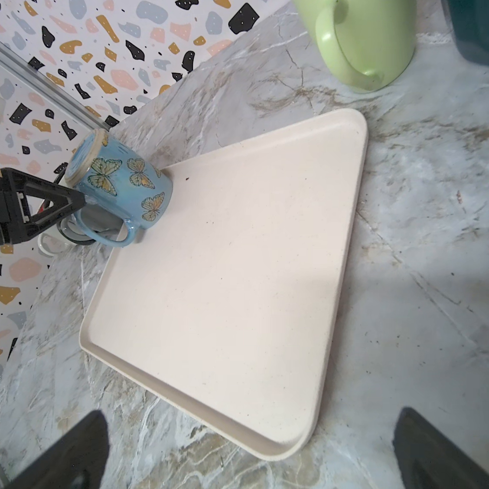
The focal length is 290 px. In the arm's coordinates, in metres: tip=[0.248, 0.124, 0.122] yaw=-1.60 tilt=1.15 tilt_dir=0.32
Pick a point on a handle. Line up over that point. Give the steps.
Handle: at (366, 80)
Spot straight below the gripper: (366, 440)
Gap right in the picture ≈ 0.060 m
Gap up in the picture ≈ 0.231 m
Picture right, in the arm's axes = (cos(yaw), sin(yaw)) = (cos(-1.60), sin(-1.60)) = (-0.029, -1.000)
Picture up, in the arm's axes = (-sin(yaw), cos(yaw)) = (1.000, -0.029)
Move = gap right · picture right + gap up · picture up = 0.060 · (-0.029, -1.000) + 0.231 · (1.000, -0.029) = (0.229, -0.067) m
Goal = tip + move = (0.248, 0.124) + (0.229, -0.067) = (0.477, 0.057) m
Length of the move = √(0.229² + (-0.067)²) = 0.239 m
Lined up before the move (within 0.02 m)? 0.239 ≥ 0.02, so no
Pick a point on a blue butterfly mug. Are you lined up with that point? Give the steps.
Blue butterfly mug: at (117, 181)
Spot straight below the gripper: (366, 440)
Gap right in the picture ≈ -0.234 m
Gap up in the picture ≈ 0.266 m
Picture right, in the arm's axes = (cos(yaw), sin(yaw)) = (cos(-1.60), sin(-1.60)) = (-0.029, -1.000)
Picture up, in the arm's axes = (-sin(yaw), cos(yaw)) = (1.000, -0.029)
Move = gap right · picture right + gap up · picture up = -0.234 · (-0.029, -1.000) + 0.266 · (1.000, -0.029) = (0.273, 0.226) m
Goal = tip + move = (0.248, 0.124) + (0.273, 0.226) = (0.521, 0.350) m
Length of the move = √(0.273² + 0.226²) = 0.354 m
Lined up (within 0.02 m)? 0.354 ≥ 0.02, so no
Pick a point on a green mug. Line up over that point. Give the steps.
Green mug: at (360, 31)
Spot straight below the gripper: (366, 440)
Gap right in the picture ≈ 0.067 m (measured in the arm's xy plane; from this camera angle, the point appears left of the landing spot)
Gap up in the picture ≈ 0.239 m
Picture right, in the arm's axes = (cos(yaw), sin(yaw)) = (cos(-1.60), sin(-1.60)) = (-0.029, -1.000)
Picture up, in the arm's axes = (-sin(yaw), cos(yaw)) = (1.000, -0.029)
Move = gap right · picture right + gap up · picture up = 0.067 · (-0.029, -1.000) + 0.239 · (1.000, -0.029) = (0.237, -0.074) m
Goal = tip + move = (0.248, 0.124) + (0.237, -0.074) = (0.485, 0.050) m
Length of the move = √(0.237² + (-0.074)²) = 0.248 m
Lined up before the move (within 0.02 m)? 0.248 ≥ 0.02, so no
